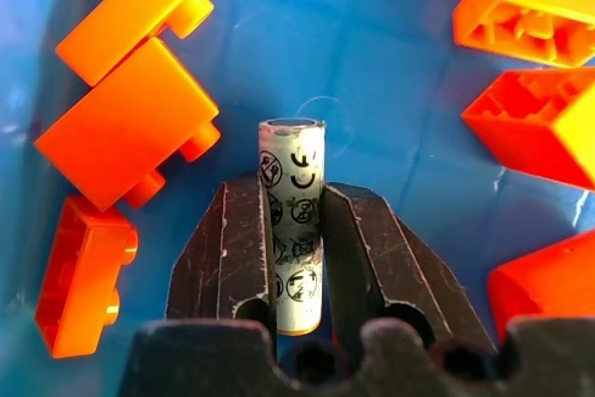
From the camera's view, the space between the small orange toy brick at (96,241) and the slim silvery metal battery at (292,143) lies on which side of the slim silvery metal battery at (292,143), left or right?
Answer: left
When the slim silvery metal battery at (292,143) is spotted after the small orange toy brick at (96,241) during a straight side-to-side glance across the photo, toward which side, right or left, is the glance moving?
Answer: right
